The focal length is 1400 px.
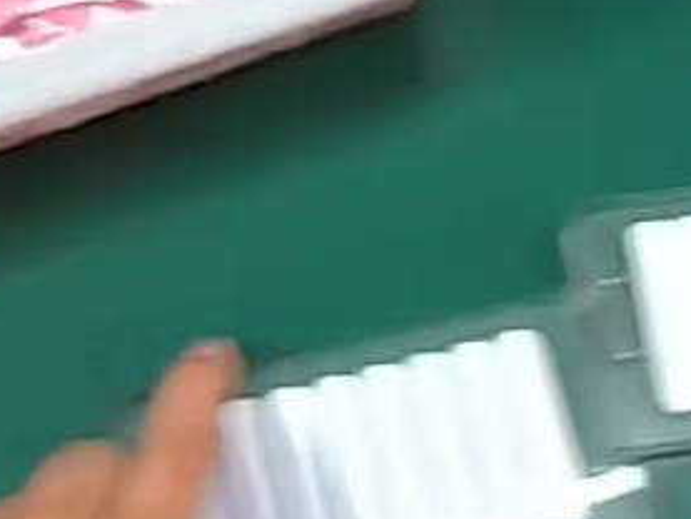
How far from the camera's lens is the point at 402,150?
1.336 feet

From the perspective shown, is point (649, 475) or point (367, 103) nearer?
point (649, 475)

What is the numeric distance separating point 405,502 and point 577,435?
0.047 m

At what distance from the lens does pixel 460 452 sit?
0.349 metres

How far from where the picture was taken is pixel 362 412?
0.353 m

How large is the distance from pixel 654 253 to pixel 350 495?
101mm

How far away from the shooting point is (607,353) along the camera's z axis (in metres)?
0.357

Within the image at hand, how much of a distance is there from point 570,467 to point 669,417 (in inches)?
1.15

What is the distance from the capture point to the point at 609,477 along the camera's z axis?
34.6 centimetres

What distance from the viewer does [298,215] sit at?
0.401 m

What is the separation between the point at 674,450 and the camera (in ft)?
1.141

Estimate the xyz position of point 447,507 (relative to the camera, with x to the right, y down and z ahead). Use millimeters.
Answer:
(25, 62, 345)

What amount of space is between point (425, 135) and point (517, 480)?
0.112 m

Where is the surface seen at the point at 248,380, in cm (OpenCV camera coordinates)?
(-2.5, 3.1, 35.5)

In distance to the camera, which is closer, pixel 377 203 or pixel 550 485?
pixel 550 485

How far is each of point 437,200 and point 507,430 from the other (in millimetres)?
87

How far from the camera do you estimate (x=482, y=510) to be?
1.130 feet

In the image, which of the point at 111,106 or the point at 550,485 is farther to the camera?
the point at 111,106

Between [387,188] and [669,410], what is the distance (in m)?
0.108

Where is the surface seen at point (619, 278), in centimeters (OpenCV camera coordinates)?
(7.2, 0.5, 36.2)

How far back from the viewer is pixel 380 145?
40.5 cm
